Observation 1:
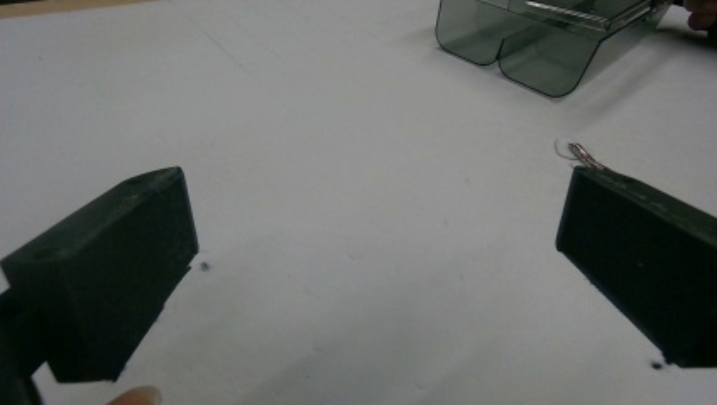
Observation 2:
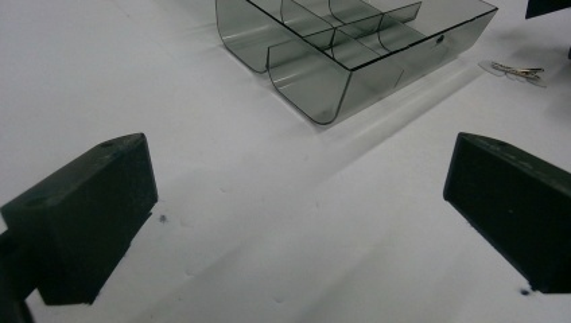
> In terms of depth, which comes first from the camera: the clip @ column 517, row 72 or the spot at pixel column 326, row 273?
the spot at pixel column 326, row 273
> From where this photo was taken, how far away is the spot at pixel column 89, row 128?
0.153 metres
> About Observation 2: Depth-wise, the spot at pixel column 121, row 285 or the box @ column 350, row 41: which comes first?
the spot at pixel column 121, row 285
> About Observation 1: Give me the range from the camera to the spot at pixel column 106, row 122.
0.204 metres
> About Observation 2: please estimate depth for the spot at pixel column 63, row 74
0.176 metres
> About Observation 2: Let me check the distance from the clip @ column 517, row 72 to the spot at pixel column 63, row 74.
0.352 metres
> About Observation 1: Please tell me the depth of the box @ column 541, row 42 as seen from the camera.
0.261 metres
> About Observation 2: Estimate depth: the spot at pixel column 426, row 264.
0.133 metres
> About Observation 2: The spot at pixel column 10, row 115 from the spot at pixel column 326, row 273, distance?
0.178 metres
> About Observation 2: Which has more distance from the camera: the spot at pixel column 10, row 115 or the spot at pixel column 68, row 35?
the spot at pixel column 68, row 35
